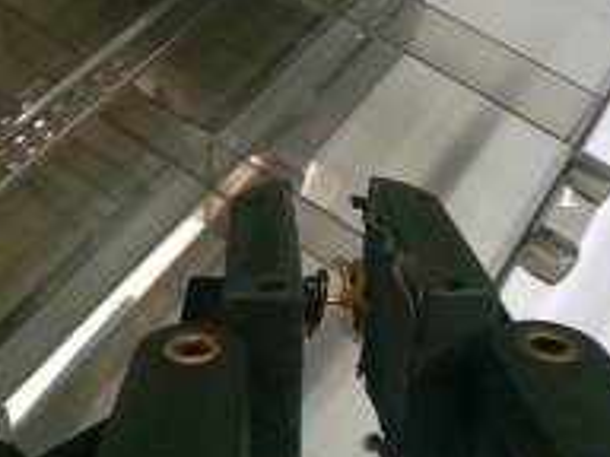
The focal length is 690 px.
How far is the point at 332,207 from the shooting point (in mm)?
246

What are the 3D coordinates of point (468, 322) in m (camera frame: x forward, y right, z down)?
(0.077, 0.018, 0.010)

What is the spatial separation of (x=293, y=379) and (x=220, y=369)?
0.013 metres

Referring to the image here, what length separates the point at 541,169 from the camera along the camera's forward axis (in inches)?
10.49

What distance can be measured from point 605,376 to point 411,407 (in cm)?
2.1

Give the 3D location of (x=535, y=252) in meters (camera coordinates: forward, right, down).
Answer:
(0.146, 0.048, 0.005)

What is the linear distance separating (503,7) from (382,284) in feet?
0.871

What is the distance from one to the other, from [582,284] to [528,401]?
191 millimetres

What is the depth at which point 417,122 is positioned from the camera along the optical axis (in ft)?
0.900

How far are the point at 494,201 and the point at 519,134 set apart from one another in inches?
1.44

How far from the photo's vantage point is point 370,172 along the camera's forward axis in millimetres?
258

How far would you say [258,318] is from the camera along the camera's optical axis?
79 mm

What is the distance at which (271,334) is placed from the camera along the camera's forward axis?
0.079 metres

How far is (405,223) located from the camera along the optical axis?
0.092 meters

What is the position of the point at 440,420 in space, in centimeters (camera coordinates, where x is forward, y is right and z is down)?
(8.0, 1.5, 2.2)

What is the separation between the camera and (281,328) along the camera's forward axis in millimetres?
79

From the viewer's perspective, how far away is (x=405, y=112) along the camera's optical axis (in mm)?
277

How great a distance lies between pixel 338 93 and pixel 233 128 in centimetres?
12.5
